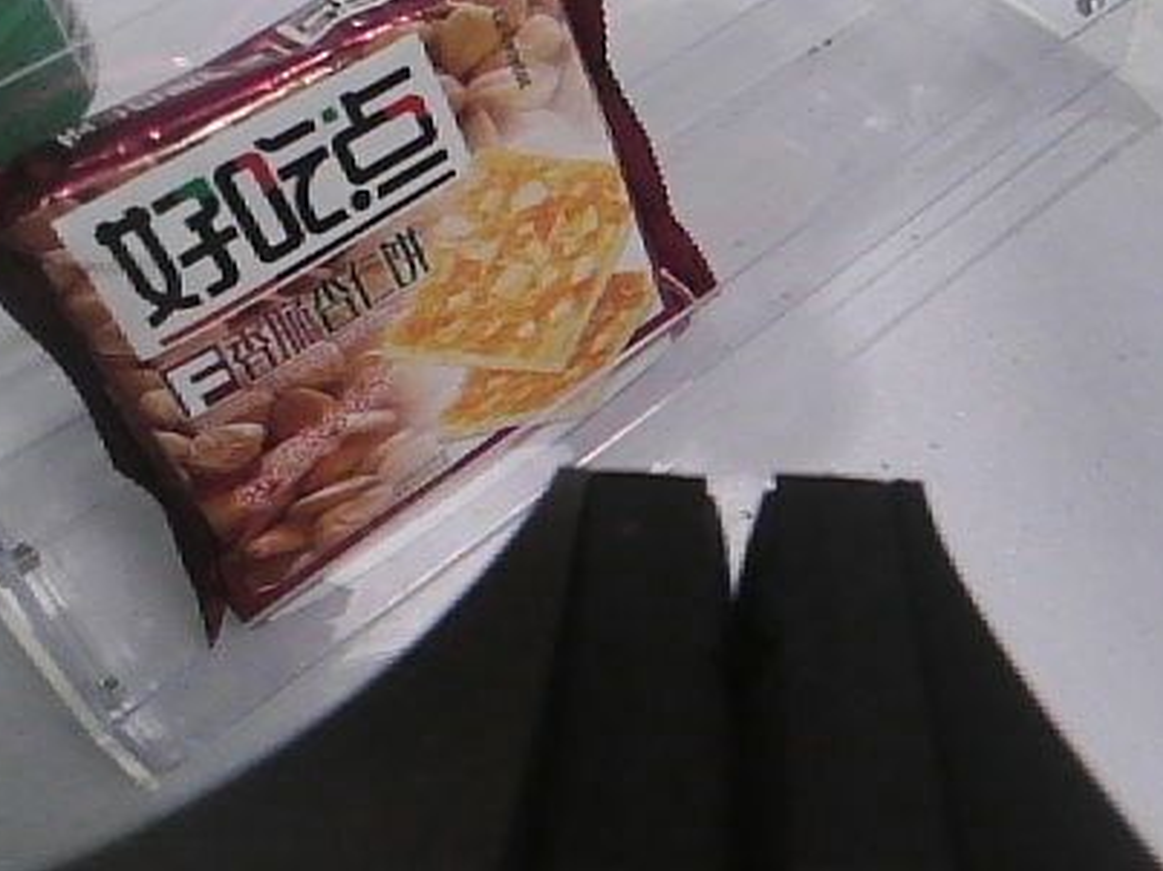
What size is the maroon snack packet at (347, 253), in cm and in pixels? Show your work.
True size ≈ 13.5 cm
Opposite edges: (94, 412), (615, 86)
Size in the image = √((615 − 94)² + (412 − 86)²) = 615 px
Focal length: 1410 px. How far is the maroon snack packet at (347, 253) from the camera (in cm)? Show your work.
Depth = focal length × true size / size in the image = 1410 × 13.5 / 615 = 31.0 cm
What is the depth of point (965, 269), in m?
0.411
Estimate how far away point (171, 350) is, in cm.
28.5
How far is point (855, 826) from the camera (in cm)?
7.5
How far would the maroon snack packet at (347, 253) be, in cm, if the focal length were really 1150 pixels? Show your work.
Depth = focal length × true size / size in the image = 1150 × 13.5 / 615 = 25.2 cm
